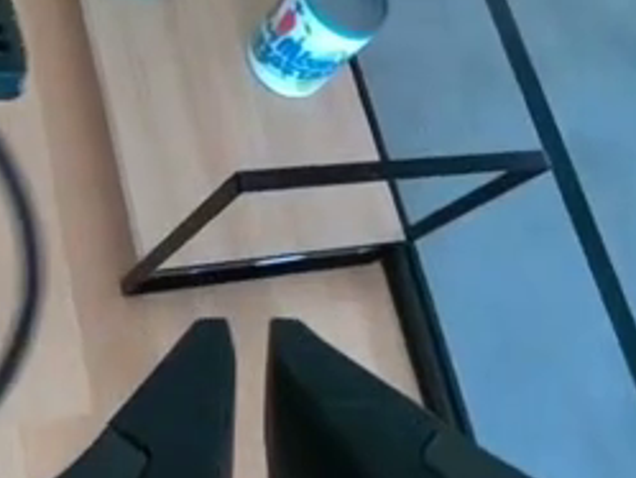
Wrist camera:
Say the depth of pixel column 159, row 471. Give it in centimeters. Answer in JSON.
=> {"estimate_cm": 6.5}
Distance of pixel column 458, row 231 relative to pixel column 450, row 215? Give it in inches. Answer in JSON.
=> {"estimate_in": 50.1}
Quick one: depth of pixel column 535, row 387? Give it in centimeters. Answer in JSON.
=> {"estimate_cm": 179.5}
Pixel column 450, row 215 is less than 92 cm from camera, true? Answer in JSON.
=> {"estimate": true}
